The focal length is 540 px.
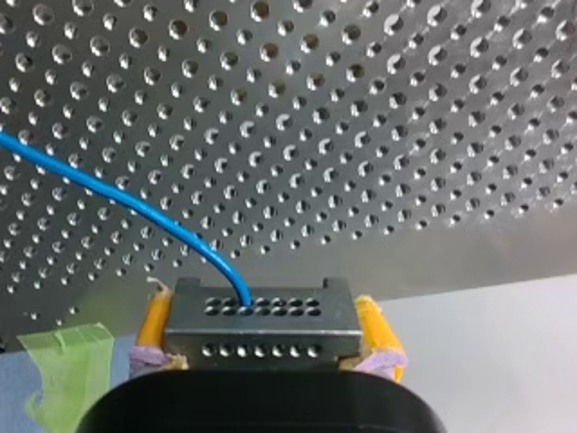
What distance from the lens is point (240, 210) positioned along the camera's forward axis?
13.09 inches

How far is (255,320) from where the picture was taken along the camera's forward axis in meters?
0.115

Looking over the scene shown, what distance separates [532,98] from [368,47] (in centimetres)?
9.2

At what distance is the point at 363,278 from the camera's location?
0.375m

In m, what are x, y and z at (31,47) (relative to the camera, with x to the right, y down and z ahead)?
(-0.126, -0.083, 0.263)

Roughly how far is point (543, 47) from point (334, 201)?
0.439 ft

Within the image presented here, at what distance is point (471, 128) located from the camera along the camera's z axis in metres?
0.303

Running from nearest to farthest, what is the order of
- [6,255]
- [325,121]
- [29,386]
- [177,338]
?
[177,338]
[325,121]
[6,255]
[29,386]

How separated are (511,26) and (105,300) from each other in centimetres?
30.2

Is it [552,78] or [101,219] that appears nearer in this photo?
[552,78]

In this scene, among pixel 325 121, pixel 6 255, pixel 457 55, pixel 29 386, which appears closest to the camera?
pixel 457 55

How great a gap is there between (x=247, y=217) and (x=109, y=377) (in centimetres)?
17.6

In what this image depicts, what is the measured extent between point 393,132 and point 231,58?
9.8cm

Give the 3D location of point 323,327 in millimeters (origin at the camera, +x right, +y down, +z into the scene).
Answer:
(7, 23, 113)

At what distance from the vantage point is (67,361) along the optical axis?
1.380 ft

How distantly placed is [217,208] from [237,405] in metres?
0.262

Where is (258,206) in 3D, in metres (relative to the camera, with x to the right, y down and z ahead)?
(-0.018, -0.006, 0.331)

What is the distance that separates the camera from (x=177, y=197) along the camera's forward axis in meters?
0.324

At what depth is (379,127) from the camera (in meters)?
0.300

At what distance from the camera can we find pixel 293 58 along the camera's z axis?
0.273 meters

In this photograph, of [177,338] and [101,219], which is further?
[101,219]

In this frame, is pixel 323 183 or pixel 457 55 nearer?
pixel 457 55

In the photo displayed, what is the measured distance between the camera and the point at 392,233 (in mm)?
350
